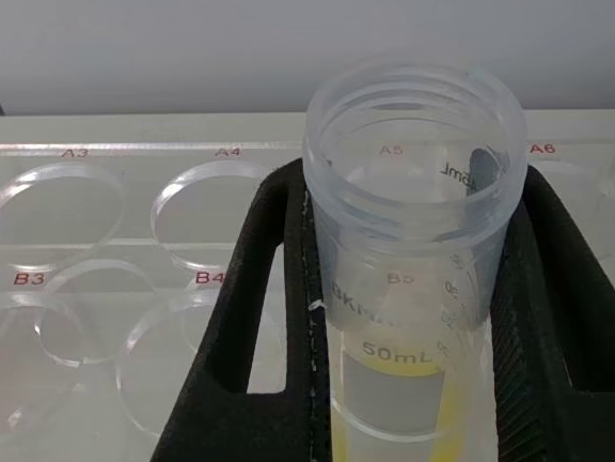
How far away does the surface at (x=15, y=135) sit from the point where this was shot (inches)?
The distance between the lens and the surface at (x=15, y=135) is 11.0 inches.
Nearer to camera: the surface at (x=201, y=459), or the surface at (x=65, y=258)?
Looking at the surface at (x=201, y=459) and the surface at (x=65, y=258), the camera sits closer to the surface at (x=201, y=459).
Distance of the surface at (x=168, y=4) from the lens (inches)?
From the lens, the surface at (x=168, y=4) is about 10.3 inches away.
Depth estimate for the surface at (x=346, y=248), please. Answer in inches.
The estimated depth of the surface at (x=346, y=248) from the camera is 4.9 inches.
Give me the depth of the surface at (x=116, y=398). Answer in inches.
In camera coordinates, the surface at (x=116, y=398) has a depth of 7.7 inches.
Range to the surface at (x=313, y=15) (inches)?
Along the camera's viewing axis, the surface at (x=313, y=15) is 10.4 inches out.
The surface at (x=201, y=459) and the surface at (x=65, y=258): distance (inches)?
distance from the surface at (x=201, y=459) to the surface at (x=65, y=258) is roughly 6.1 inches
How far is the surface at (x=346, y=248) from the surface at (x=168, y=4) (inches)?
The surface at (x=346, y=248) and the surface at (x=168, y=4) are 6.9 inches apart.
